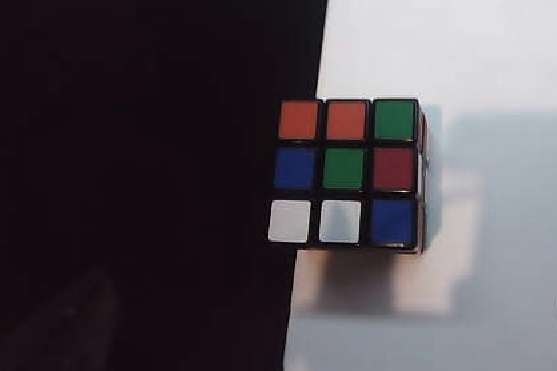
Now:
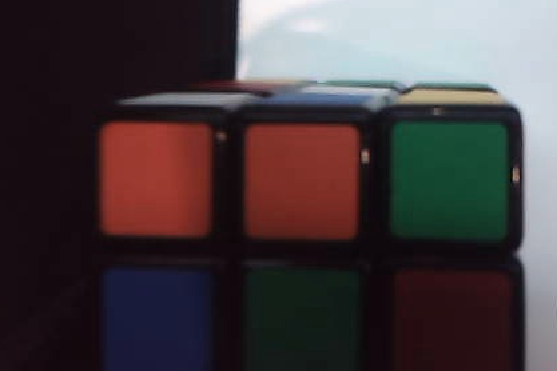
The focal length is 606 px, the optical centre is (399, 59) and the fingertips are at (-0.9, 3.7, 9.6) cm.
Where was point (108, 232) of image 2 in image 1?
[281, 137]
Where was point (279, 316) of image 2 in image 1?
[335, 166]
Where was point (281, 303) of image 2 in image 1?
[336, 161]
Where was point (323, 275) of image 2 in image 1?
[351, 151]
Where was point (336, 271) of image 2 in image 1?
[355, 150]
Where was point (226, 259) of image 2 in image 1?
[319, 147]
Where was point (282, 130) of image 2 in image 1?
[340, 103]
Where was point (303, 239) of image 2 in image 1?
[345, 139]
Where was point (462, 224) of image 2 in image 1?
[398, 134]
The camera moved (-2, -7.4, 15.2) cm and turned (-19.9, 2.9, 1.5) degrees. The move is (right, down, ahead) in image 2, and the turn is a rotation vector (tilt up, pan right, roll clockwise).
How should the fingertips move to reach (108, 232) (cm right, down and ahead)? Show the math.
Same point in image 1: (281, 137)
Lens distortion: small
Corrected for the turn = (281, 137) rotated by (19.9, -2.9, -1.5) degrees = (246, -73)
Shift in y = -73 - 232 = -305 px
Pixels from centre = -73 - 59 = -132 px
Depth = (focal length * move down - pixels from centre * move ahead) / shift = (606 * (-7.4) - (-132) * 15.2) / (-305) = (-4484.4 - (-2006.4)) / (-305) = -2478 / (-305) = 8.1 cm
Right of the camera = (x - centre x) * depth / focal length = (108 - 399) * 8.1 / 606 = -3.9 cm
Down from the camera = (y - centre y) * depth / focal length = (232 - 59) * 8.1 / 606 = 2.3 cm
Offset = (right, down, depth) - fingertips = (-3.9, 2.3, 8.1) - (-0.9, 3.7, 9.6) = (-3.0, -1.4, -1.5) cm
Between the fingers? no
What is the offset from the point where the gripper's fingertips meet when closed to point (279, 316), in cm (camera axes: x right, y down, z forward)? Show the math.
Same point in image 1: (335, 166)
Lens distortion: small
Corrected for the turn = (335, 166) rotated by (19.9, -2.9, -1.5) degrees = (304, -45)
Shift in y = -45 - 316 = -361 px
Pixels from centre = -45 - 59 = -104 px
Depth = (focal length * move down - pixels from centre * move ahead) / shift = (606 * (-7.4) - (-104) * 15.2) / (-361) = (-4484.4 - (-1580.8)) / (-361) = -2903.6 / (-361) = 8.0 cm
Right of the camera = (x - centre x) * depth / focal length = (279 - 399) * 8.0 / 606 = -1.6 cm
Down from the camera = (y - centre y) * depth / focal length = (316 - 59) * 8.0 / 606 = 3.4 cm
Offset = (right, down, depth) - fingertips = (-1.6, 3.4, 8.0) - (-0.9, 3.7, 9.6) = (-0.7, -0.3, -1.6) cm
Between the fingers? maybe
